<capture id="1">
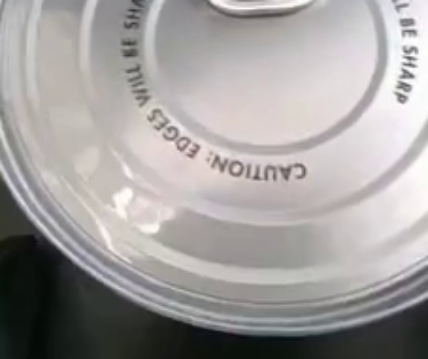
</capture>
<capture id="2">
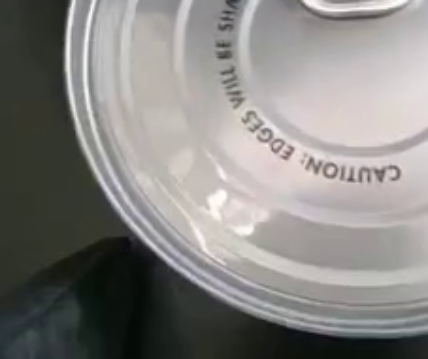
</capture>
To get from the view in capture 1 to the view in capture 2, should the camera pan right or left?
left

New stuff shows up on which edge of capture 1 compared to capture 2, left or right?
right

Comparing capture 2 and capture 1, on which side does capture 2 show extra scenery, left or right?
left

